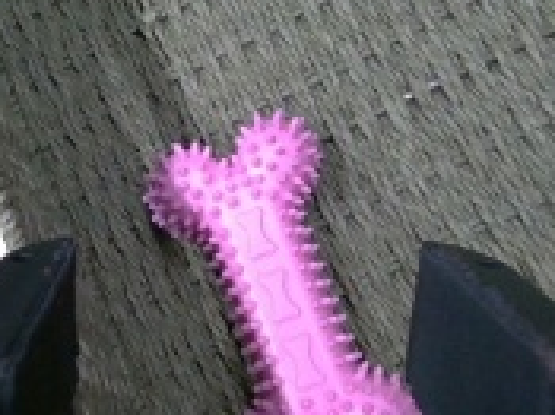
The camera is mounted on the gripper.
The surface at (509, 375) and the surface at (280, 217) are 14 centimeters apart.
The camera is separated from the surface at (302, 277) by 21 centimeters.
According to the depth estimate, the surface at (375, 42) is 26 centimeters from the camera.
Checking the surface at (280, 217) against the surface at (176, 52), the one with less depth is the surface at (280, 217).
